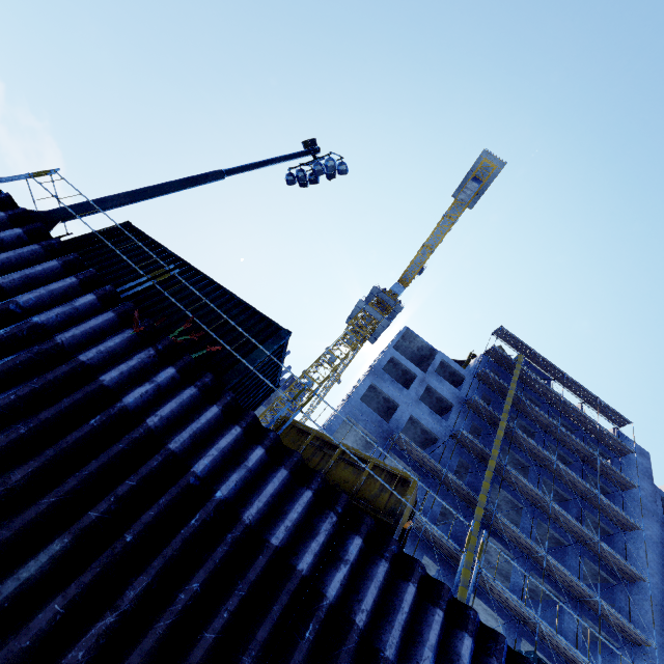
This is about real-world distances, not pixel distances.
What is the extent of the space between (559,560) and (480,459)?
9318 millimetres

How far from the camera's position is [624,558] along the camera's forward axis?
25.8m

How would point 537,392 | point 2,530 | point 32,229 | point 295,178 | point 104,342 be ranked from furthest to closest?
point 537,392, point 295,178, point 32,229, point 104,342, point 2,530

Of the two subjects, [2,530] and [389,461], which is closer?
[2,530]

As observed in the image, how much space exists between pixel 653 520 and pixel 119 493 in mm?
42471

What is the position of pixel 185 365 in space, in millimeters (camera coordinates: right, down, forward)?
(-2517, 578, 5691)

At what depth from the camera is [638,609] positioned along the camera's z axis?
23.6 m

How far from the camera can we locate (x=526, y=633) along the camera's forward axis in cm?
2003

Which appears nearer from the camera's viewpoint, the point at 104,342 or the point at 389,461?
the point at 104,342

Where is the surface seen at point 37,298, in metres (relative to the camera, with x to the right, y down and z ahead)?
(-4.87, -0.56, 5.50)

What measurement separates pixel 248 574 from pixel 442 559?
70.7 feet

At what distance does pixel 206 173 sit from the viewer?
10.5 meters

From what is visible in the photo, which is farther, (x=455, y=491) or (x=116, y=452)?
(x=455, y=491)

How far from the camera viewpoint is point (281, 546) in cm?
465

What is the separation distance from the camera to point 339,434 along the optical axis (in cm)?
2758

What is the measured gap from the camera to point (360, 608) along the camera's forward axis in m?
4.50

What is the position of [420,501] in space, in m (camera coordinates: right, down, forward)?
(6.05, 11.58, 22.66)

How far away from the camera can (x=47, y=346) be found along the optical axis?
507 cm

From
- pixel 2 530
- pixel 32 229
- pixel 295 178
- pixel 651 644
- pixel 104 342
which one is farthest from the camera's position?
pixel 651 644

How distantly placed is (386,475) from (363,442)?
2008cm

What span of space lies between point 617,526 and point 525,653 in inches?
741

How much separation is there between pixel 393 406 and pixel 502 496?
11.1 metres

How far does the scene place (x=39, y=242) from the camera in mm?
6258
